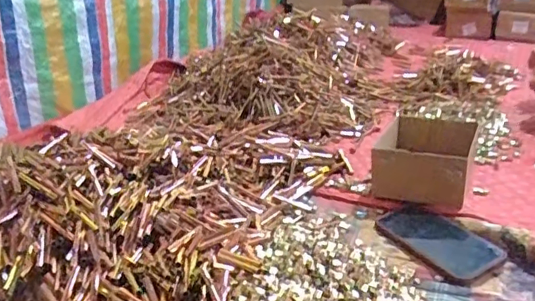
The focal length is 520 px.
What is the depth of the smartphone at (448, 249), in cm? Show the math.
Edge pixels: (386, 213), (489, 270)
True size across the view ~ 14.7 cm
Size in pixels = sqrt((489 - 386)**2 + (270 - 213)**2) = 118 px
Distance = focal length * true size / size in pixels = 520 * 14.7 / 118 = 64.8 cm
